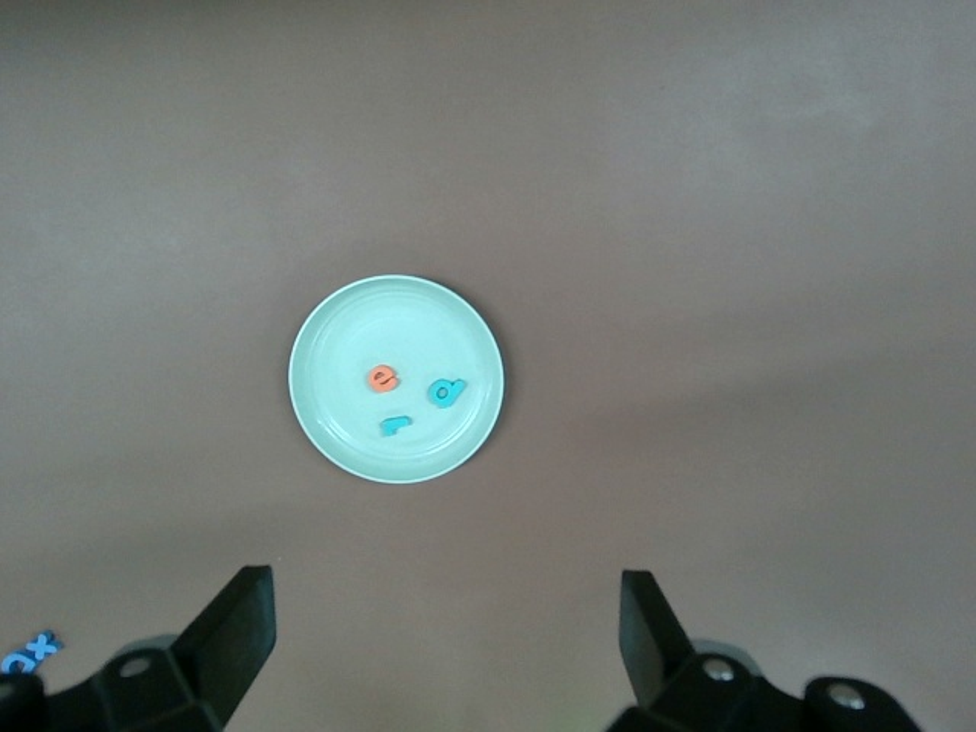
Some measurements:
Operator: Along the tool's pointing axis, how far past the tip is the blue plate at pixel (394, 369)? Use a full sentence.
Robot: Along the gripper's pointing direction, the blue plate at pixel (394, 369) lies ahead of the fingertips by 16.1 inches.
Operator: Should the end effector go left or right so it's aligned with the blue plate at pixel (394, 369)? Use a full sentence.
Robot: The lateral correction needed for the blue plate at pixel (394, 369) is to the left.
Operator: Up or down in the image to point at the blue plate at pixel (394, 369)? Use a full sentence.
Robot: Pointing the TCP at the blue plate at pixel (394, 369) means moving it in the image up.
